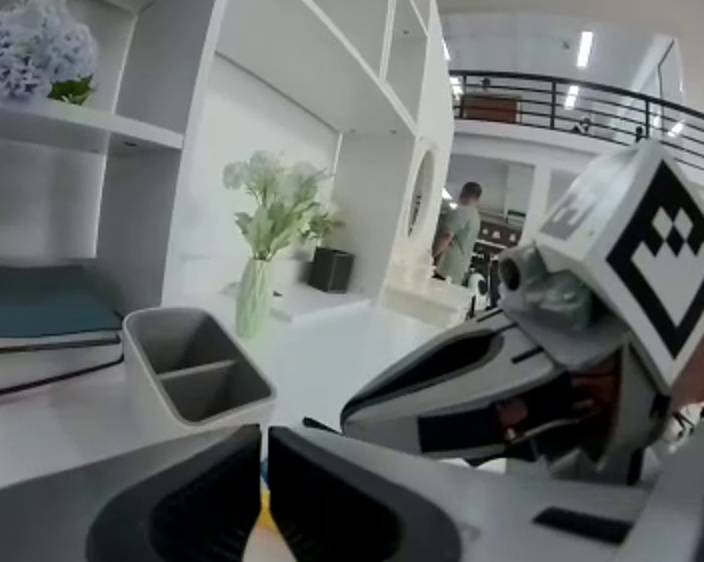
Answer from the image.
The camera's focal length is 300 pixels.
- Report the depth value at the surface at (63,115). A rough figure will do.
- The camera is 14 cm from the surface at (63,115).
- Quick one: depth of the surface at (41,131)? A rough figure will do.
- Approximately 17 cm.
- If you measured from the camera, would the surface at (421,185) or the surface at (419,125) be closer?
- Pretty sure it's the surface at (419,125).
